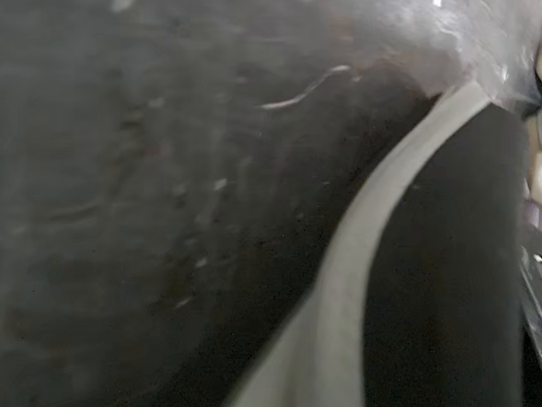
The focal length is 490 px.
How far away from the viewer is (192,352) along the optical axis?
0.104 metres

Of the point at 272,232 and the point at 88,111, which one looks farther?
the point at 272,232

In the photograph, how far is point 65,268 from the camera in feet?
0.246

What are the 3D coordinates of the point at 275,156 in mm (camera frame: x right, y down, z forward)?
(2, -10, 107)

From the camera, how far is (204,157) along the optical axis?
0.090m

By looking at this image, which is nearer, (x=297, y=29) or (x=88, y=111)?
(x=88, y=111)

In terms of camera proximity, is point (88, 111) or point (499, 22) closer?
point (88, 111)

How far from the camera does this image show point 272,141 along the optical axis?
0.104 metres

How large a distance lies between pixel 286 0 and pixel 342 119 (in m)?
0.039

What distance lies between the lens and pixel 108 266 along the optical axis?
81 mm

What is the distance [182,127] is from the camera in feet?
0.275

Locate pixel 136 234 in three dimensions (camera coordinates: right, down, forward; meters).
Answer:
(-0.021, 0.004, 0.083)

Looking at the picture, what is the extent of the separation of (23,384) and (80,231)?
0.069 ft

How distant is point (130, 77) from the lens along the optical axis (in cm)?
7.3

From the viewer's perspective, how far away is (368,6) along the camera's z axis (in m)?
0.120

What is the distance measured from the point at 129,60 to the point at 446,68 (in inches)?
5.53

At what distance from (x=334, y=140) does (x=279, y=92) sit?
0.096 ft

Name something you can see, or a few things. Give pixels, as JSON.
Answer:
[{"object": "sleeve", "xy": [433, 342]}]
